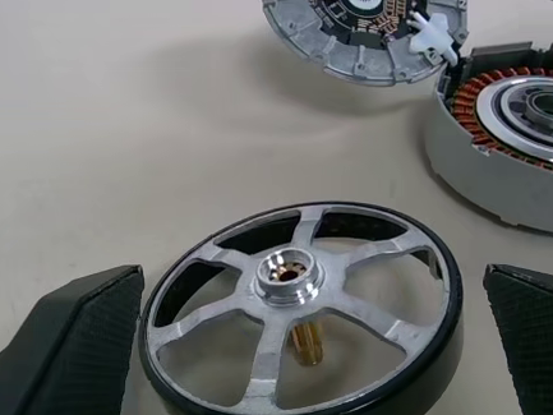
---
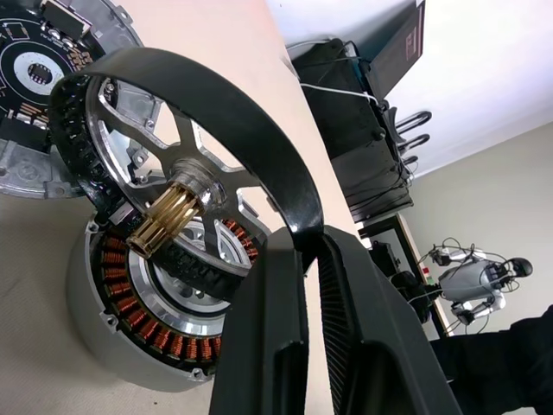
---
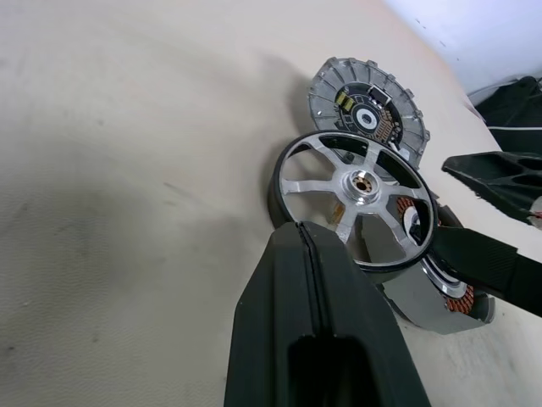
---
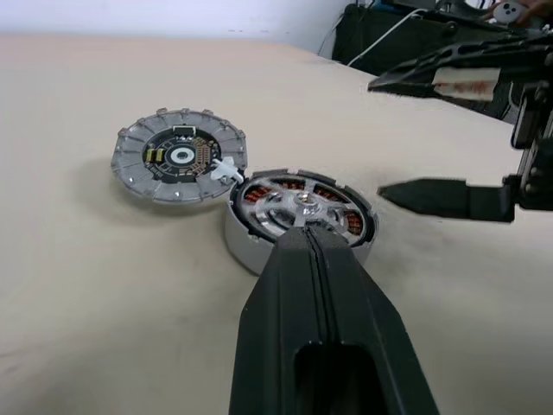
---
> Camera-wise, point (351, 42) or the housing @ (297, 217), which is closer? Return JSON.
{"answer": "housing @ (297, 217)"}
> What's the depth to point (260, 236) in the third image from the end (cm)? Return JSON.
{"answer_cm": 11.5}
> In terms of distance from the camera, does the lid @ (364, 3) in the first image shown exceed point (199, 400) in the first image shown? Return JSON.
{"answer": true}
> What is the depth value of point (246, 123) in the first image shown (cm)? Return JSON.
{"answer_cm": 22.5}
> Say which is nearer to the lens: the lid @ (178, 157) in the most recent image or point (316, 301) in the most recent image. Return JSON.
{"answer": "point (316, 301) in the most recent image"}
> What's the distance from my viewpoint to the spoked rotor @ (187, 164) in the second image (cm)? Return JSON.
{"answer_cm": 9.7}
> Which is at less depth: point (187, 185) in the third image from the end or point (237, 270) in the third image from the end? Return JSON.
{"answer": "point (187, 185) in the third image from the end"}
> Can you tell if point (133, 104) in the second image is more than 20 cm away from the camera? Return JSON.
{"answer": false}
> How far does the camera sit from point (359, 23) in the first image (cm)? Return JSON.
{"answer_cm": 21.5}
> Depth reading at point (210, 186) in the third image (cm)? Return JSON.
{"answer_cm": 14.2}
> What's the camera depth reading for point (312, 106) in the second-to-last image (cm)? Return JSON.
{"answer_cm": 19.2}
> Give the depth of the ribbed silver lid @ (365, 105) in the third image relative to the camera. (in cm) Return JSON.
{"answer_cm": 21.7}
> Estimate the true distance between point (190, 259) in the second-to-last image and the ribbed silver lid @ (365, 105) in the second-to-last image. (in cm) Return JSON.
{"answer_cm": 15.8}
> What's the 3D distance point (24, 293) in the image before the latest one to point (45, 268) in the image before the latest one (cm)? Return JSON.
{"answer_cm": 0.8}
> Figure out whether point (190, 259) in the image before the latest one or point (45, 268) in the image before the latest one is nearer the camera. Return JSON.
{"answer": "point (45, 268) in the image before the latest one"}
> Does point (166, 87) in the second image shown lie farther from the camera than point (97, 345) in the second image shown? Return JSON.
{"answer": false}
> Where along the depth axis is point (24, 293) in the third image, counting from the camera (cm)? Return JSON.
{"answer_cm": 8.6}
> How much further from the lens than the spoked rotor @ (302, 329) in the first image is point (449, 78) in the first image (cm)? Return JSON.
{"answer_cm": 7.7}
